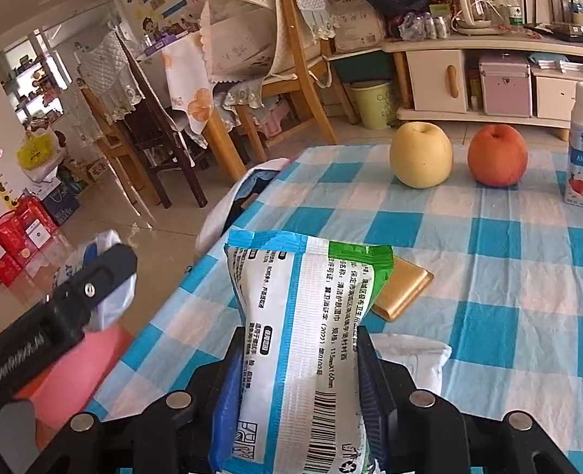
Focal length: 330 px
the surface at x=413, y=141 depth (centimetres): 35.1
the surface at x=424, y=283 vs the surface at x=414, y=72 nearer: surface at x=424, y=283
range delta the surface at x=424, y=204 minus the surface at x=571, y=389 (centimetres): 21.0
